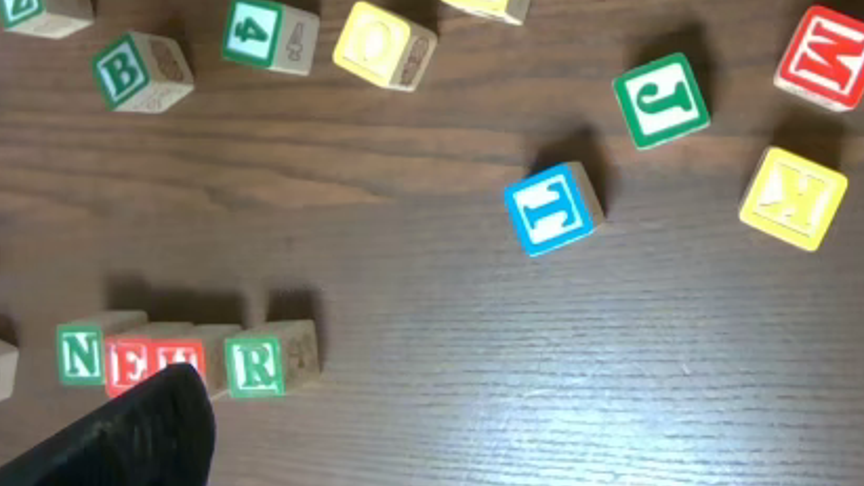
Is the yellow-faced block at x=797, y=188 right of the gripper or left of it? right
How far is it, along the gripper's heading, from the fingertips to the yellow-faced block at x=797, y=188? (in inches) approx. 5.9 inches
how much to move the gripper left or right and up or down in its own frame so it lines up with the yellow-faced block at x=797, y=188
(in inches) 3.8 inches to the right and 1.8 inches down
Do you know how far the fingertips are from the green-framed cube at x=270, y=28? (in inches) approx. 10.3 inches
